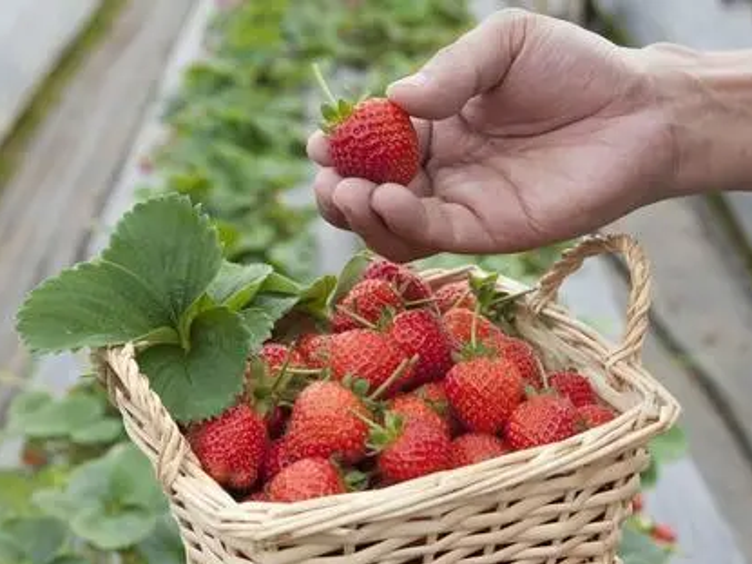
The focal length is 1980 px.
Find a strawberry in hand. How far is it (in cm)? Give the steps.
Location: (370, 138)
Edge pixels: (314, 71), (415, 175)
Apparent size = √((415 - 314)² + (175 - 71)²) = 145 px
True size ≈ 5.7 cm
Depth = focal length × true size / apparent size = 1980 × 5.7 / 145 = 77.8 cm
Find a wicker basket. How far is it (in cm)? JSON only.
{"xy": [426, 519], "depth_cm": 69.2}
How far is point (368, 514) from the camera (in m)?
0.672
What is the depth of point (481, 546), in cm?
71.3
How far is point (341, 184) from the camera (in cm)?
77.7
